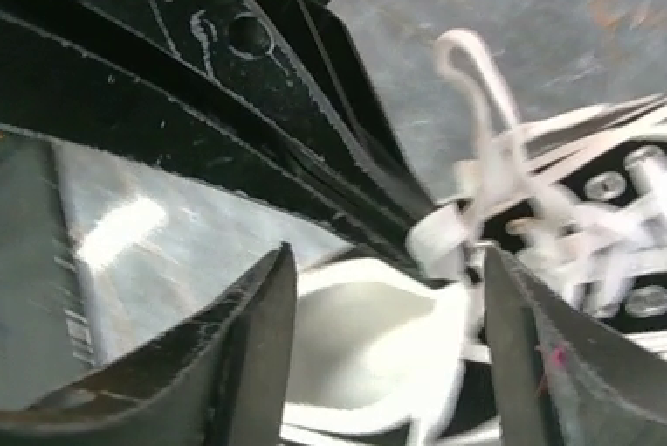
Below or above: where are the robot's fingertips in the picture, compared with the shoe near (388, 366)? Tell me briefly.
The robot's fingertips appear above the shoe near (388, 366) in the picture.
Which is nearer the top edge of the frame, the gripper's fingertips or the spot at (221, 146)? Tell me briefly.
The spot at (221, 146) is closer to the top edge than the gripper's fingertips.
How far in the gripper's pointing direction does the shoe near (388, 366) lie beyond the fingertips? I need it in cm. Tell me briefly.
About 2.7cm, forward only.
